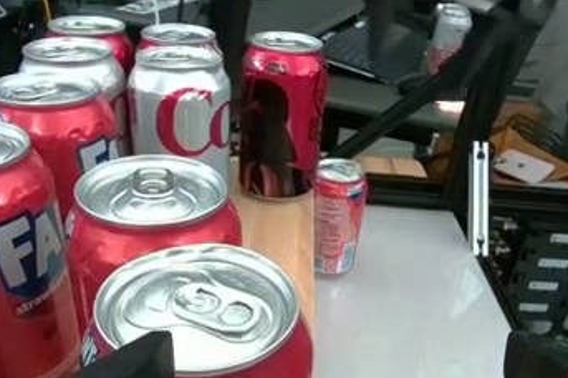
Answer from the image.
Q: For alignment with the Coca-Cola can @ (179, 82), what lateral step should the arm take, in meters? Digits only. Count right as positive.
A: -0.075
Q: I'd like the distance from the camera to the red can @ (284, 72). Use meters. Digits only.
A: 0.381
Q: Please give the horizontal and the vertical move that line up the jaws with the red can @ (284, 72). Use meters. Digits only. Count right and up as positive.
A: -0.013, 0.051
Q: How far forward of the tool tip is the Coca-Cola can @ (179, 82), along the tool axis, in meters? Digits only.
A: 0.243
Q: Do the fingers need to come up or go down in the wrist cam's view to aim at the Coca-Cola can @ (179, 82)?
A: up
